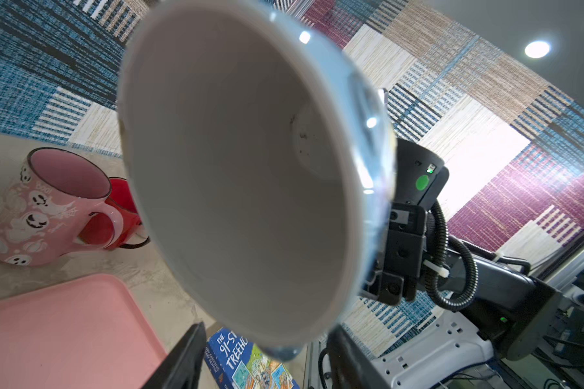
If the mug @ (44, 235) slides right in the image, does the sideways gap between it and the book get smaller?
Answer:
yes
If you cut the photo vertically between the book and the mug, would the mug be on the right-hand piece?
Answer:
no
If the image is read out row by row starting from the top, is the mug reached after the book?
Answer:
no
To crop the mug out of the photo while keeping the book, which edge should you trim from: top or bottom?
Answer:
top
